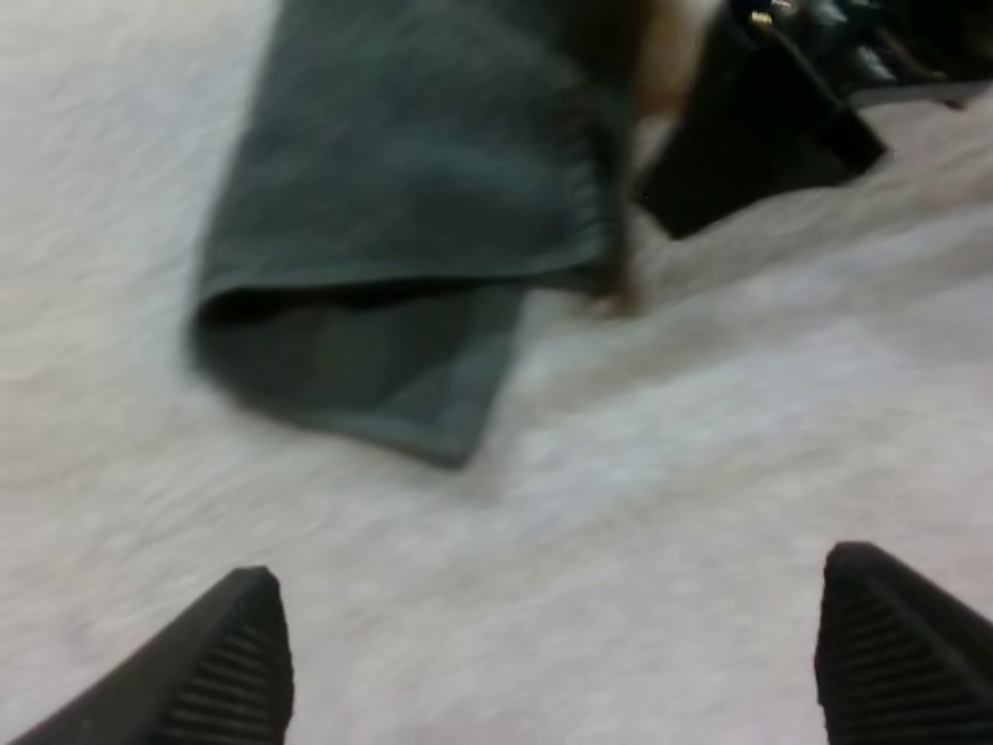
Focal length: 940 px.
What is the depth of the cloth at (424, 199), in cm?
35.4
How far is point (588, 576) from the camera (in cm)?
29.5
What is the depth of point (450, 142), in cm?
36.1
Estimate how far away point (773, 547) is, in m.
0.301
